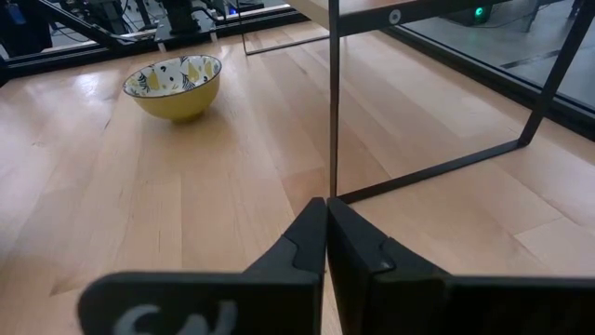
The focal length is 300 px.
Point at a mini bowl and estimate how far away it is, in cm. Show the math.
Pixel: (170, 100)
Opposite edges: (134, 99), (219, 80)
Size in the image = √((219 - 134)² + (99 - 80)²) = 87 px
Actual size ≈ 9.7 cm
Distance = focal length · actual size / size in the image = 300 · 9.7 / 87 = 33.4 cm
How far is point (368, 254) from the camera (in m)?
0.07
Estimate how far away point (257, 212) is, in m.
0.25
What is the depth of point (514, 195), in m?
0.24
